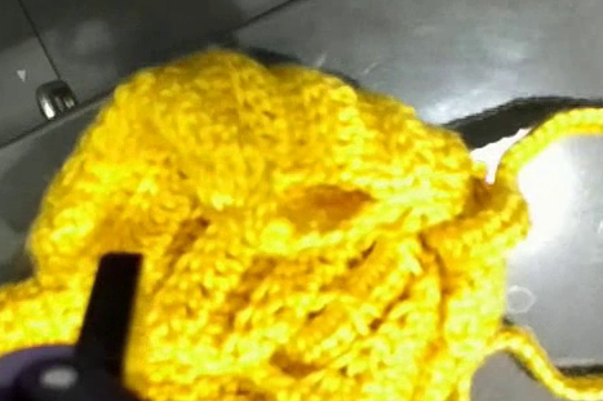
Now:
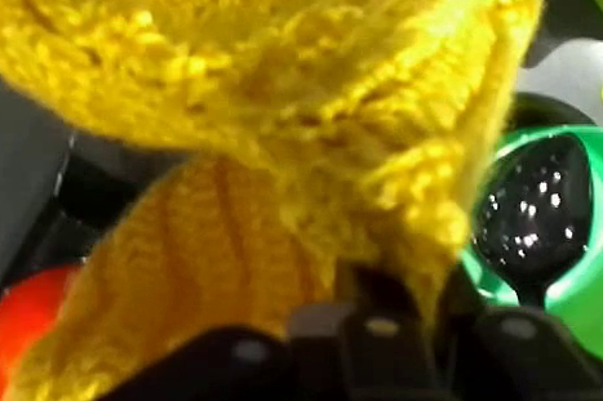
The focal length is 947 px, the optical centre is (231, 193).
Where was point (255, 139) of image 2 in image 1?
out of view
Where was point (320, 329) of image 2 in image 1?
on the gripper
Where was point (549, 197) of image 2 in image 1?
out of view
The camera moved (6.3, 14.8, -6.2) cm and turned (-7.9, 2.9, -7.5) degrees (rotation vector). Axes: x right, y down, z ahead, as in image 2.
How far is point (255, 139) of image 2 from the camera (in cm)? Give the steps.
Same point in image 1: out of view, so can't triangulate
Depth by eye ≈ 16.0 cm
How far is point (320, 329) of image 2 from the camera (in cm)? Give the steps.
Same point in image 1: it moves with the camera, so can't triangulate
Depth by eye ≈ 13.6 cm
